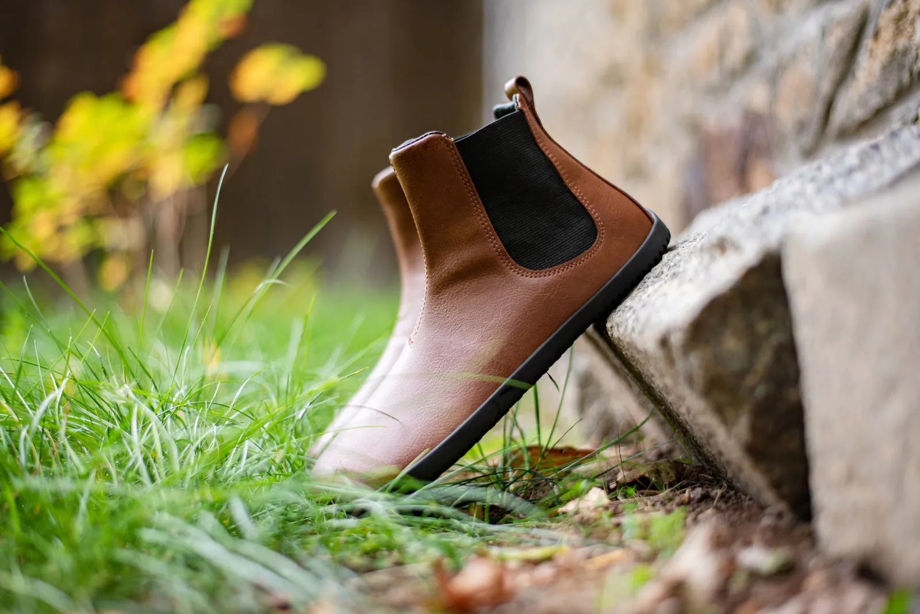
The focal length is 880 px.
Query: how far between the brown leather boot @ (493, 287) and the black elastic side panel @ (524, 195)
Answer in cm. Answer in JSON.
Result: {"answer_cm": 6.7}
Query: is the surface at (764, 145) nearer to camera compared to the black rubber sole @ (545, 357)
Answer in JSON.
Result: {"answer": false}
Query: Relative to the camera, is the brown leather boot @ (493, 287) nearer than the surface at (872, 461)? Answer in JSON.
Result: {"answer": false}
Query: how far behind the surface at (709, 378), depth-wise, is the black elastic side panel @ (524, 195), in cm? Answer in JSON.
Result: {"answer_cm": 14.6}
